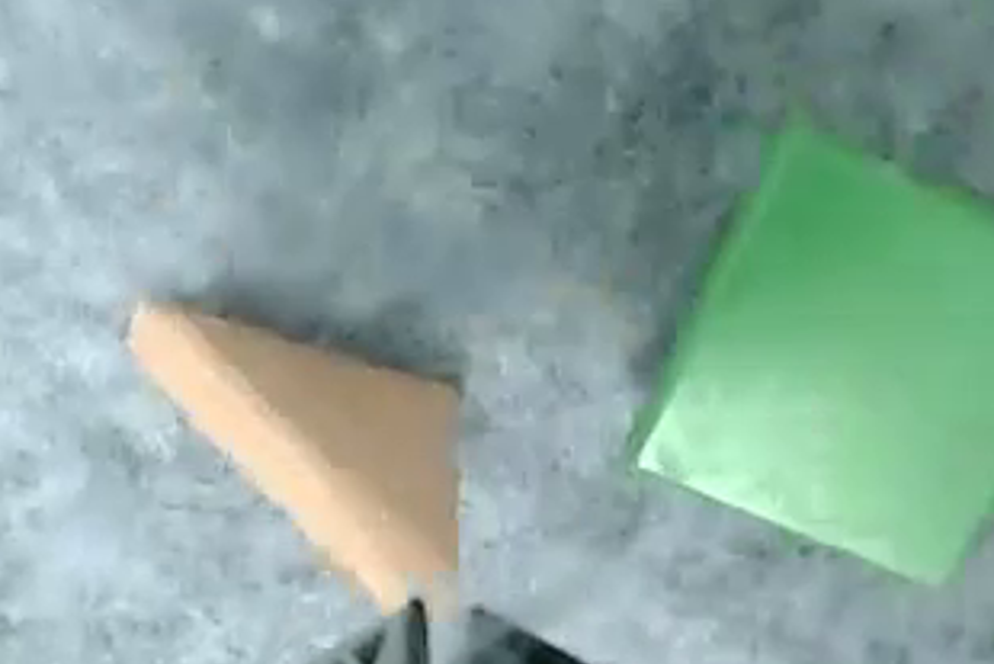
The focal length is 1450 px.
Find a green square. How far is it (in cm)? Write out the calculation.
Location: (883, 338)
Endpoints: (802, 531), (959, 194)
Span in the image = √((959 - 802)² + (531 - 194)²) = 372 px
Real span ≈ 3.7 cm
Depth = focal length · real span / span in the image = 1450 · 3.7 / 372 = 14.4 cm
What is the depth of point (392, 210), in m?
0.150
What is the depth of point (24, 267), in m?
0.154
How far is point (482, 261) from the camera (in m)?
0.152
